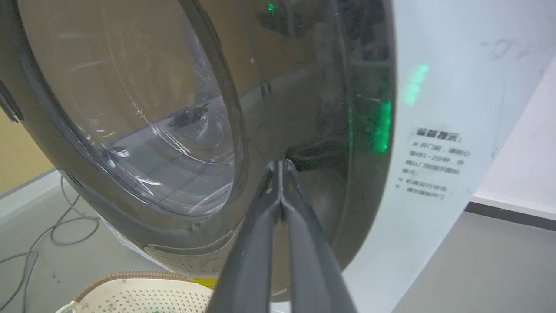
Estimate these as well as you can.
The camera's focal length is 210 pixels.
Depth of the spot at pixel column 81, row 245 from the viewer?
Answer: Approx. 60.5 centimeters
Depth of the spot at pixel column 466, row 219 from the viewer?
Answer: Approx. 65.4 centimeters
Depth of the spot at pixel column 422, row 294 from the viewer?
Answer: Approx. 48.5 centimeters
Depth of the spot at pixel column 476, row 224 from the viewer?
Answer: Approx. 64.1 centimeters
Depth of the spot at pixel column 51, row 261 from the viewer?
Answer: Approx. 56.2 centimeters
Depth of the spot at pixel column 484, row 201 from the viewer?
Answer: Approx. 62.7 centimeters
